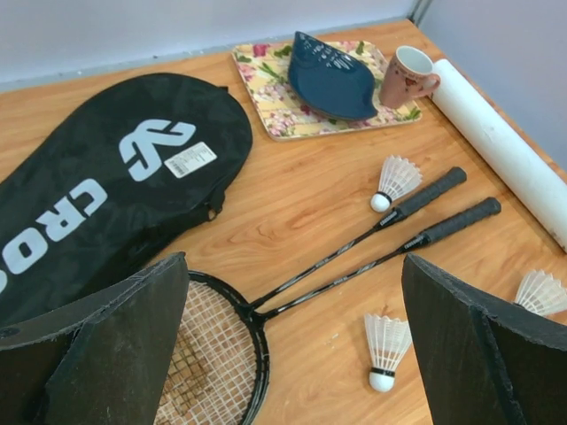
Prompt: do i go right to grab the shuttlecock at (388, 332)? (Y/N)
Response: Y

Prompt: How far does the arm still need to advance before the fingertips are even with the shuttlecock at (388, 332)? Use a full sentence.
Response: The shuttlecock at (388, 332) lies ahead of the gripper tips, along the gripper axis, by 8.1 cm.

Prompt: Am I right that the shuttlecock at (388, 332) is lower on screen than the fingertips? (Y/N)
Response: Y.

